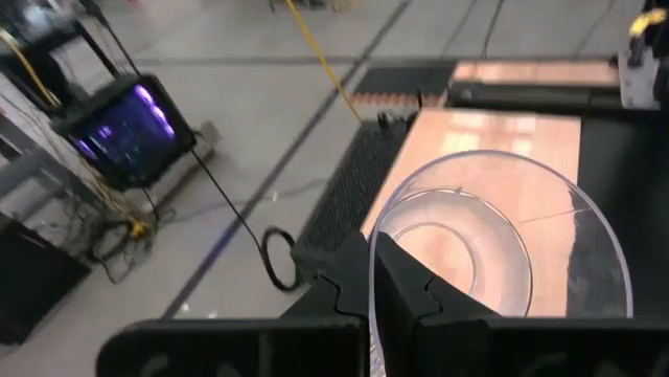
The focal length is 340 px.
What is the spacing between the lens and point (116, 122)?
6.308ft

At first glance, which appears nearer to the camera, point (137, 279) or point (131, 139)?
point (137, 279)

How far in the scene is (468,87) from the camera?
740 mm

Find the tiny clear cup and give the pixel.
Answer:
(502,241)

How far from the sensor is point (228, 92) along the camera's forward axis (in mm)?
3088

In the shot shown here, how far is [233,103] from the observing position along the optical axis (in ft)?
9.612

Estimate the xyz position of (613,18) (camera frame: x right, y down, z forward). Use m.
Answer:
(1.973, -1.239, 2.393)

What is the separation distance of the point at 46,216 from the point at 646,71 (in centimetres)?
282.5

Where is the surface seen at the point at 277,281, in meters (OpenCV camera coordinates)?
(-0.231, 0.345, 1.309)

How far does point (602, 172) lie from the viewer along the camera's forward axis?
1.704 feet

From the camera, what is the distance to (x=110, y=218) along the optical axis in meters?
2.166

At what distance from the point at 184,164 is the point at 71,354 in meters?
1.201

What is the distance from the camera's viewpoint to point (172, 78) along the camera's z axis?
12.057 feet

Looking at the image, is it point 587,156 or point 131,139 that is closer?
point 587,156

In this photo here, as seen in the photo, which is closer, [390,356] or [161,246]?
[390,356]

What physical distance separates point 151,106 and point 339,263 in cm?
236.7

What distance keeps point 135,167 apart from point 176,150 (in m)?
0.287

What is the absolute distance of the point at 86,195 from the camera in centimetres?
219.9
